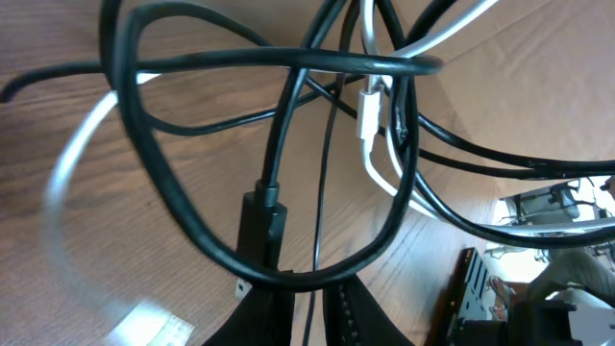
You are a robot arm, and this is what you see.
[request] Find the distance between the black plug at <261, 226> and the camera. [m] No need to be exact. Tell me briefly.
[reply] 0.09m or so.
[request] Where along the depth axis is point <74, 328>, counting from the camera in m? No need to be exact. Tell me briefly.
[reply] 0.21m or so.
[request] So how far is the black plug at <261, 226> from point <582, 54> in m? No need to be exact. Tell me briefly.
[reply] Around 0.87m, point to point.
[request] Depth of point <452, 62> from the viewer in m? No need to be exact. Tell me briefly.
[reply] Around 0.81m.
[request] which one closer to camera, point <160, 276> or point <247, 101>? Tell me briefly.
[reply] Point <160, 276>.
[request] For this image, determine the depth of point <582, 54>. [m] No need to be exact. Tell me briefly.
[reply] About 0.66m from the camera.
